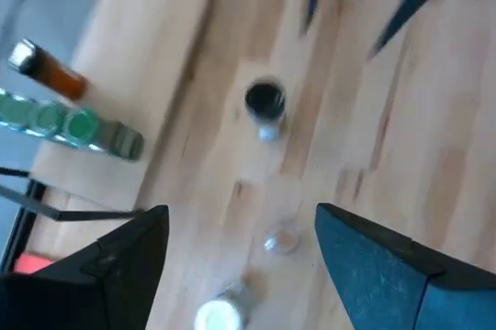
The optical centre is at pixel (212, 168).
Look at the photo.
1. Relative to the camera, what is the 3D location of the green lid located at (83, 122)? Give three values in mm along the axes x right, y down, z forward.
-143, -50, 327
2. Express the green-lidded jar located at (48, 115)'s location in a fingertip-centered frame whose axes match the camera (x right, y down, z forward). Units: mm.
-199, -79, 231
